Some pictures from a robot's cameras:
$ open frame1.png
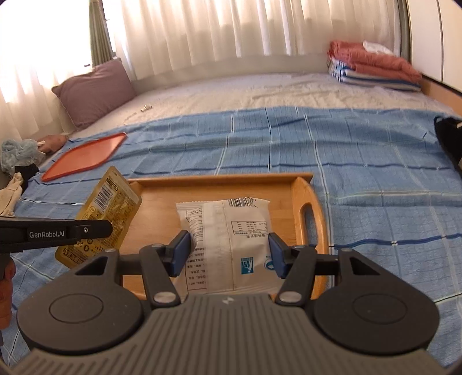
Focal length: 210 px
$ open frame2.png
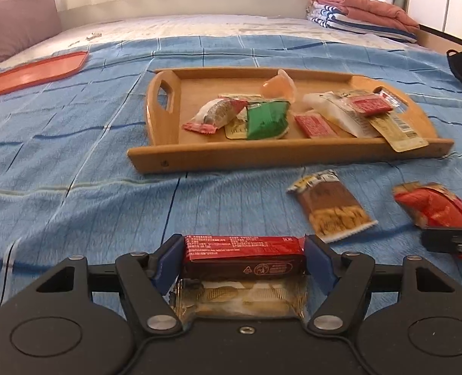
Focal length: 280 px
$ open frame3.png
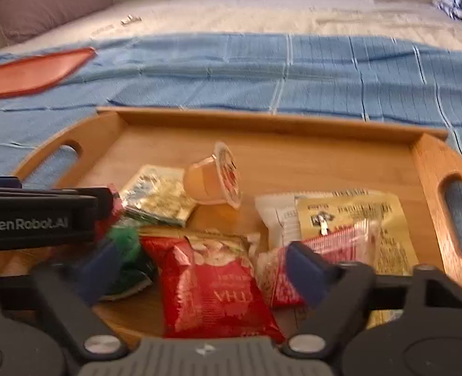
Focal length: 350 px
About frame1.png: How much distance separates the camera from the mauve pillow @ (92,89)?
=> 114.2 centimeters
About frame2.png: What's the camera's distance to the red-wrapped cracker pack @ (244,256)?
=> 13.1 centimeters
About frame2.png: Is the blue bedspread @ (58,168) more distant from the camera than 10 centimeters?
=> Yes
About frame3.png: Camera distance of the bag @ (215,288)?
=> 14.8 centimeters
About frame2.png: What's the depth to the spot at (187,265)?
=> 12.9 centimeters
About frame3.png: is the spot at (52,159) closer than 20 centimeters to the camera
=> No
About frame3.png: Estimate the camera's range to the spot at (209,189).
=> 23.9 centimeters
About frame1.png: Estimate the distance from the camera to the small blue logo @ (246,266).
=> 12.7 centimeters
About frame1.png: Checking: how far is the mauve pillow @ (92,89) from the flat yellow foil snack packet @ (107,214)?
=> 138.6 centimeters
